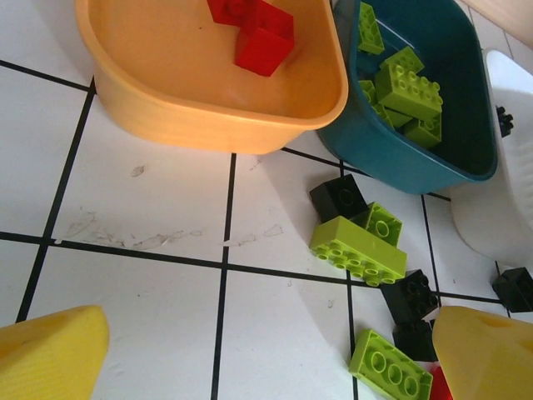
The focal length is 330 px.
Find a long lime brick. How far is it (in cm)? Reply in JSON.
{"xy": [404, 92], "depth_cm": 29.0}
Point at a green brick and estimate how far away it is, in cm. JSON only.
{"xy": [339, 242], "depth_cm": 21.9}
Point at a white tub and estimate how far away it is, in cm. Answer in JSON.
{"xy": [491, 210], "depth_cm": 28.9}
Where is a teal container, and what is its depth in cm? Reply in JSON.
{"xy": [434, 27], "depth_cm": 38.0}
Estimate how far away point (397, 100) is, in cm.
29.4
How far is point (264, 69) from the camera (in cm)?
26.8
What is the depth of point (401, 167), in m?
0.26
